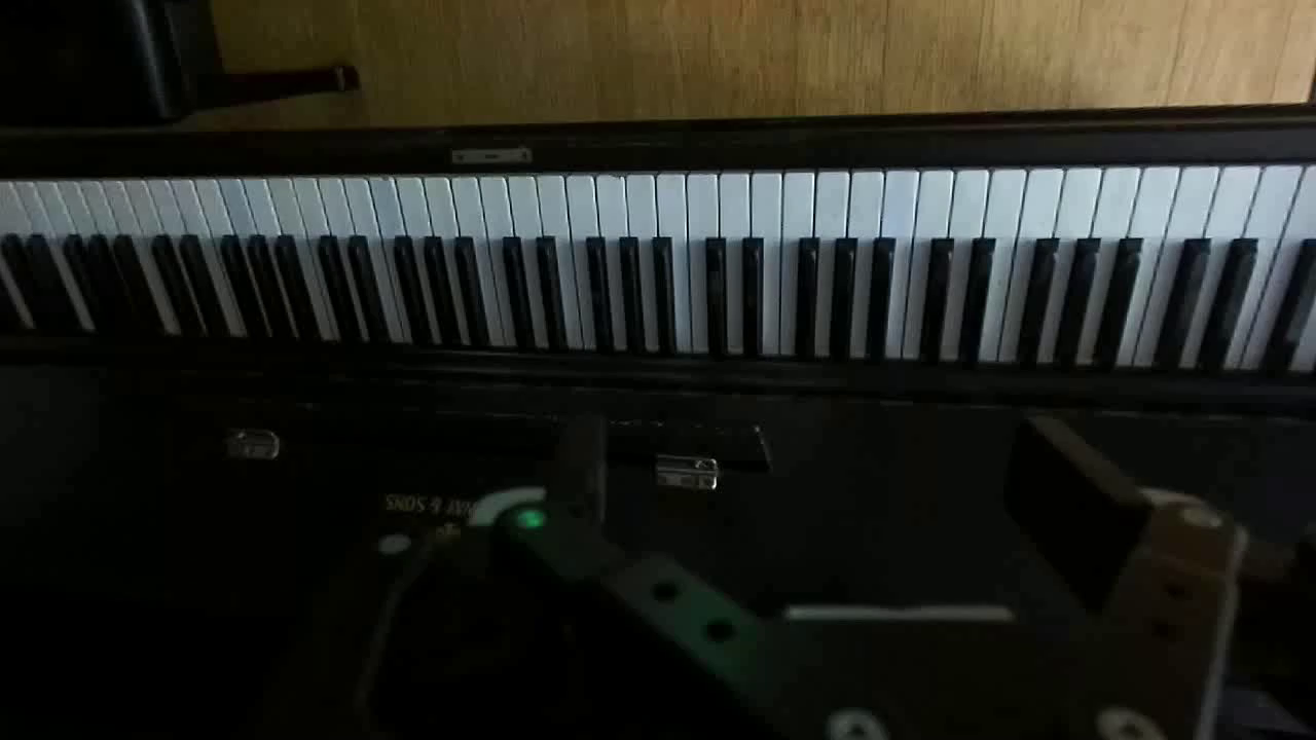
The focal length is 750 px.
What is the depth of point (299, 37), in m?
1.375
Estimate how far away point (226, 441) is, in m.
0.654
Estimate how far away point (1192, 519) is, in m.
0.115
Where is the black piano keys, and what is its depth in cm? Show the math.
Pixel: (664, 298)
Edge pixels: (661, 237), (667, 354)
Span in the image = √((667 − 661)² + (354 − 237)²) = 117 px
Actual span ≈ 9.8 cm
Distance = focal length × actual span / span in the image = 750 × 9.8 / 117 = 62.8 cm
